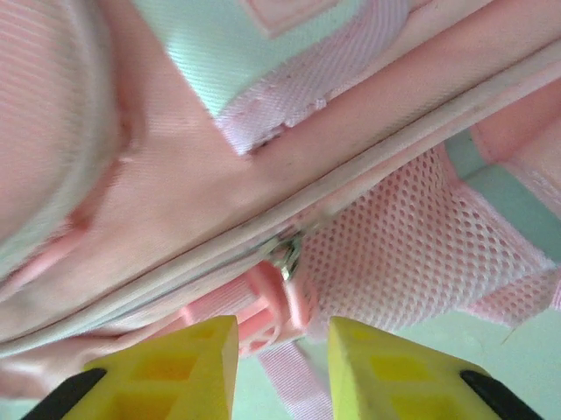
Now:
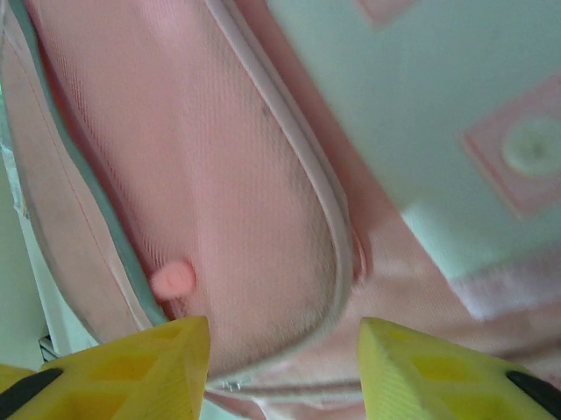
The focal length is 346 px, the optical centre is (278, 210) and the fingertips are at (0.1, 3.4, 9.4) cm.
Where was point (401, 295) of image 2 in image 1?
[178, 155]
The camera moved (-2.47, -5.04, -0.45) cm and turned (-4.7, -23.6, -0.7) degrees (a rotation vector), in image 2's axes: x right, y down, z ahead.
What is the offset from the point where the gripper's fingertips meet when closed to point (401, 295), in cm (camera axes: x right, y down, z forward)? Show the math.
Match in image 1: (178, 155)
Lens distortion: small
With the camera's turn undone = (178, 155) rotated by (4.7, 23.6, 0.7) degrees = (324, 127)
Shift in y = 127 - 295 = -168 px
Pixels from centre = 127 - 210 = -83 px
Depth = (focal length * move down - pixels from centre * move ahead) / shift = (346 * (-5.04) - (-83) * (-0.45)) / (-168) = (-1743.84 - 37.35) / (-168) = -1781.19 / (-168) = 10.6 cm
Right of the camera = (x - centre x) * depth / focal length = (401 - 278) * 10.6 / 346 = 3.8 cm
Down from the camera = (y - centre y) * depth / focal length = (295 - 210) * 10.6 / 346 = 2.6 cm
From the fingertips = (right, down, depth) - fingertips = (3.8, 2.6, 10.6) - (0.1, 3.4, 9.4) = (3.7, -0.8, 1.2) cm
Would closing now pinch that exact spot? maybe
